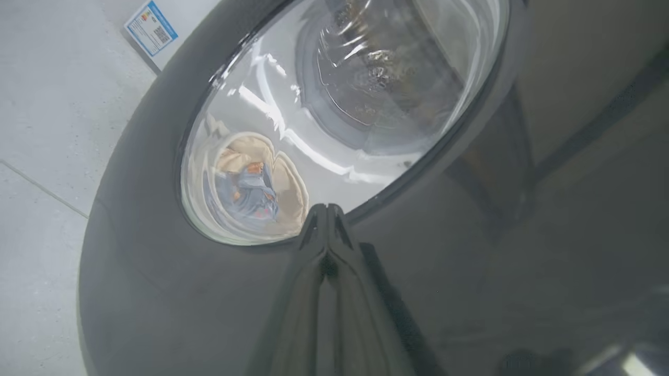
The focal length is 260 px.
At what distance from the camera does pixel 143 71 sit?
0.544 m

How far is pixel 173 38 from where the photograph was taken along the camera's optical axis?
1.512ft

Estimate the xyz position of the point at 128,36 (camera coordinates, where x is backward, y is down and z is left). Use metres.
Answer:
(-0.490, -0.287, 0.408)

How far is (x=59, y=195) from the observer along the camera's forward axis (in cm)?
43.7

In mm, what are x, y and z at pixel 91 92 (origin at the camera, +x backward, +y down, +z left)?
(-500, -180, 494)

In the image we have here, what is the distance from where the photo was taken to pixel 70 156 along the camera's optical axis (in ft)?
1.504

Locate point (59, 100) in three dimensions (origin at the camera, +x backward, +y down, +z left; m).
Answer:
(-0.451, -0.152, 0.513)

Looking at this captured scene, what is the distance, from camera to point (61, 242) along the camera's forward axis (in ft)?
1.414

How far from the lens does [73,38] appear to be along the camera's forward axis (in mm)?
480

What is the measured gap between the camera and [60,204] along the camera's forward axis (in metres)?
0.436

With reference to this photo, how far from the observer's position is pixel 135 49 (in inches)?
20.01

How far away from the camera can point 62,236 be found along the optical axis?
0.433m
